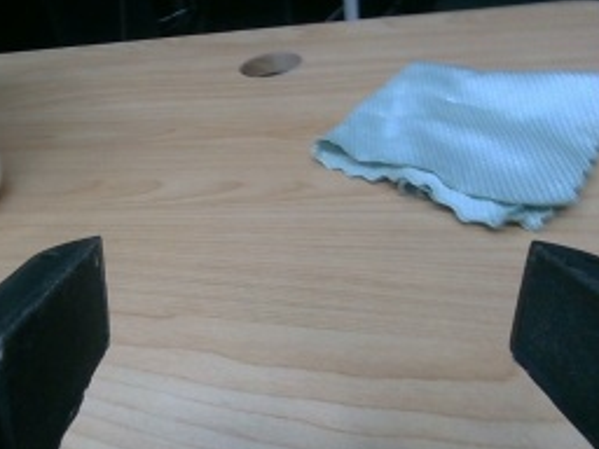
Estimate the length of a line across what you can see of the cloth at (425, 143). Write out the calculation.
Physical size ≈ 13.1 cm
Edges: (319, 138), (597, 153)
Size in pixels = sqrt((597 - 319)^2 + (153 - 138)^2) = 278 px
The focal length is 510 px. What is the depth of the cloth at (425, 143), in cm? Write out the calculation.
Distance from the camera = focal length * physical size / size in pixels = 510 * 13.1 / 278 = 24.0 cm
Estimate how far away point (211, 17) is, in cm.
186.1
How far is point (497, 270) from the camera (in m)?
0.199
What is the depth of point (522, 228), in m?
0.214
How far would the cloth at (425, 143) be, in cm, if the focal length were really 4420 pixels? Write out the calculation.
Distance from the camera = focal length * physical size / size in pixels = 4420 * 13.1 / 278 = 208.3 cm
